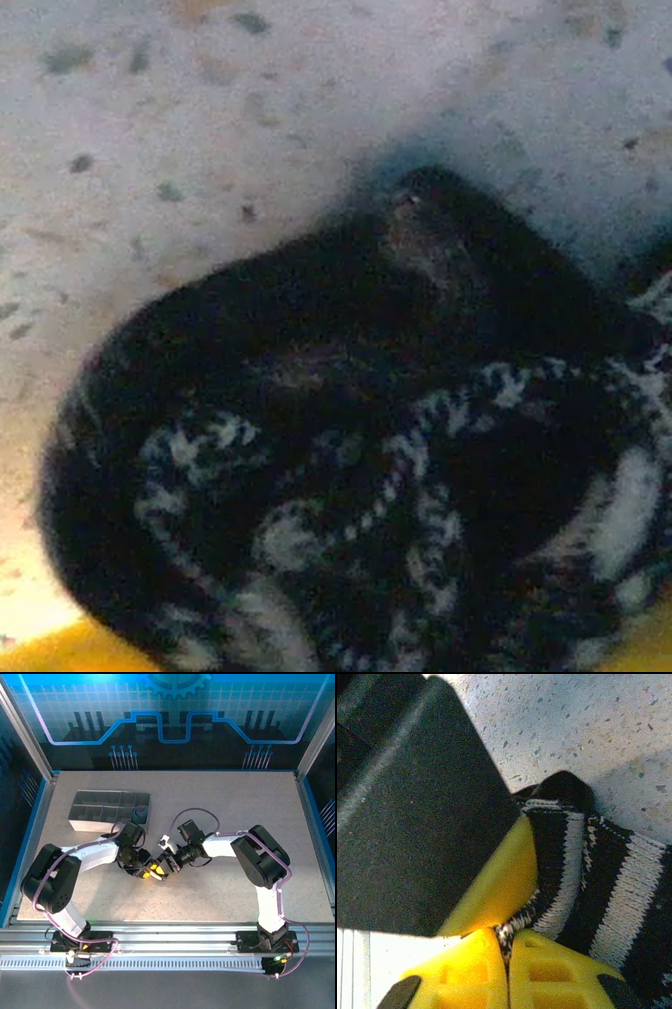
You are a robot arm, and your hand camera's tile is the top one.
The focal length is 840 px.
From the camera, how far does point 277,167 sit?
2.65 inches

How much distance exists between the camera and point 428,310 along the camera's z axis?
6.8 cm

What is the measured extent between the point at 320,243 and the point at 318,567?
2.6cm

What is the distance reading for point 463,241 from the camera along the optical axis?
0.07 metres

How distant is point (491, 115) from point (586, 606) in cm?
4.1

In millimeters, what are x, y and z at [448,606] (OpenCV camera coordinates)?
(8, 20, 63)

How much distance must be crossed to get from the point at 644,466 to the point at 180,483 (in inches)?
1.40

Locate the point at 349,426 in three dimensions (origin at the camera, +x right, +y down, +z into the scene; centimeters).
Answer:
(0.1, 0.7, 6.6)

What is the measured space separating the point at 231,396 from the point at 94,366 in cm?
1.3

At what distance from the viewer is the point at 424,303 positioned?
68mm

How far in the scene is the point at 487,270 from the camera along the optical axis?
0.07 metres

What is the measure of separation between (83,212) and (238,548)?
0.03 metres

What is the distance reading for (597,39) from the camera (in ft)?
0.23

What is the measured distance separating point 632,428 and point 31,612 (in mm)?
70

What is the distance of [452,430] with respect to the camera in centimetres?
6.6

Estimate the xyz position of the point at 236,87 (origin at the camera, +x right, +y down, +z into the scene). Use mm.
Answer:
(-7, -18, 61)

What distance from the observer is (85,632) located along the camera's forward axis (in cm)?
7.5

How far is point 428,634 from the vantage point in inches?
2.46
